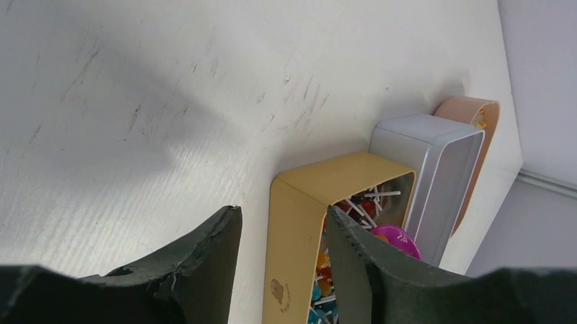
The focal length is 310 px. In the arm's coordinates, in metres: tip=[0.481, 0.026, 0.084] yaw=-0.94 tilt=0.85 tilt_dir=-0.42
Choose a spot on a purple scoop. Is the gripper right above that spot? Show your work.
Purple scoop: pixel (394, 233)
Spot straight below the gripper: (215, 171)
Offset right in the picture ≈ 0.104 m
Offset up in the picture ≈ -0.063 m
Picture right, in the arm's axes = (cos(yaw), sin(yaw)) = (cos(-0.94), sin(-0.94)) = (0.590, -0.808)
Picture up, in the arm's axes = (-sin(yaw), cos(yaw)) = (0.808, 0.590)
Move = offset right × picture right + offset up × picture up = 0.104 × (0.590, -0.808) + (-0.063) × (0.808, 0.590) = (0.010, -0.121) m
Goal = tip + move = (0.481, 0.026) + (0.010, -0.121) = (0.491, -0.095) m
Distance to move = √(0.010² + (-0.121)²) = 0.121 m
Lined up (within 0.02 m)? 0.121 ≥ 0.02, so no
